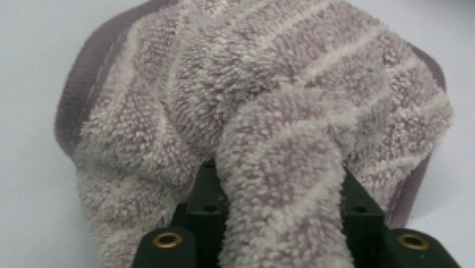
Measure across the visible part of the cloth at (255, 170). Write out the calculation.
Actual size ≈ 10.7 cm
Opposite edges: (58, 111), (407, 216)
Size in pixels = sqrt((407 - 58)^2 + (216 - 111)^2) = 364 px
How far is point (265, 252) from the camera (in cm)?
6.5
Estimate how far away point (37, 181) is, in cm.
13.0
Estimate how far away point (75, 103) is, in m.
0.098
